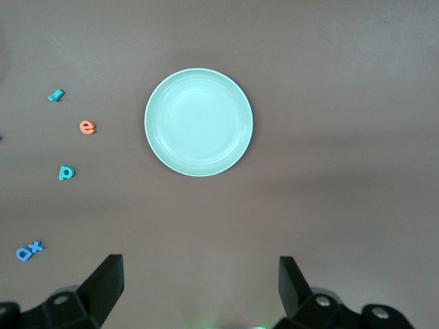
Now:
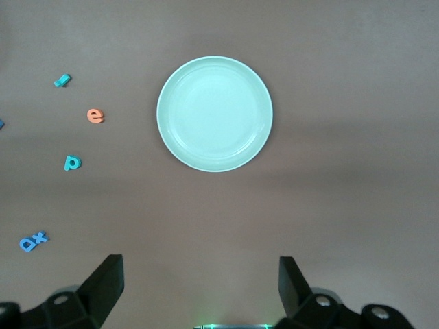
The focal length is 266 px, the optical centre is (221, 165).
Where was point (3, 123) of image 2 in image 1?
[1, 137]
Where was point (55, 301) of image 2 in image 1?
on the gripper
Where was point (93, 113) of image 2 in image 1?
[85, 125]
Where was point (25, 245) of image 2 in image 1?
[21, 255]
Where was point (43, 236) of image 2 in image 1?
[39, 245]
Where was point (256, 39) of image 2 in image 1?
[235, 51]
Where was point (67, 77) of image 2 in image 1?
[60, 92]
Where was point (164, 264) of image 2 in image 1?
[157, 269]
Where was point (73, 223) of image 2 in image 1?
[67, 231]
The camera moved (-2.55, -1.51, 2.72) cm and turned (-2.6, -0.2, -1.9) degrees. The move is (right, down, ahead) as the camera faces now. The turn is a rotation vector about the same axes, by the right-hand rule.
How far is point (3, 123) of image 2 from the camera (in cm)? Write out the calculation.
In image 1: (1, 137)
Lens distortion: small
With the camera's turn undone = (1, 137) rotated by (2.6, 0.2, 1.9) degrees = (2, 118)
Shift in y = 118 − 123 = -5 px, too small to triangulate
Depth by eye ≈ 48.6 cm
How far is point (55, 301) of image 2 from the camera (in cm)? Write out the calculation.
In image 1: it moves with the camera, so can't triangulate
Depth by eye ≈ 10.3 cm
